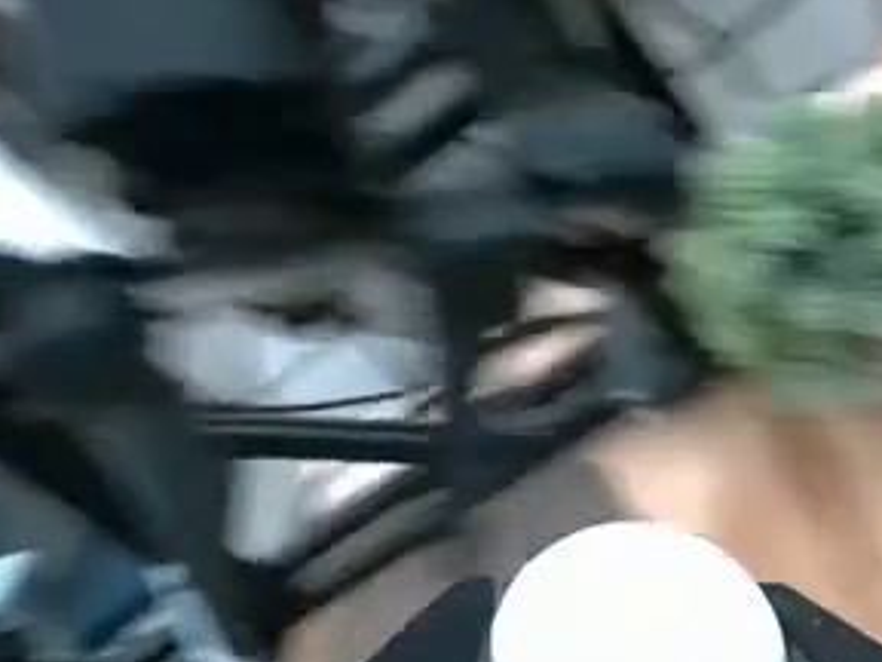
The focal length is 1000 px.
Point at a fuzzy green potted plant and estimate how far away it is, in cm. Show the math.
Position in the image: (837, 277)
Edge pixels: (837, 105), (837, 403)
Size in the image = 403 − 105 = 298 px
Physical size ≈ 12.8 cm
Depth = focal length × physical size ÷ size in the image = 1000 × 12.8 ÷ 298 = 43.0 cm
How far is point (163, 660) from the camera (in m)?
0.807
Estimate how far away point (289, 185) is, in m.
0.215
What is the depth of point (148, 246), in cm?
22.3
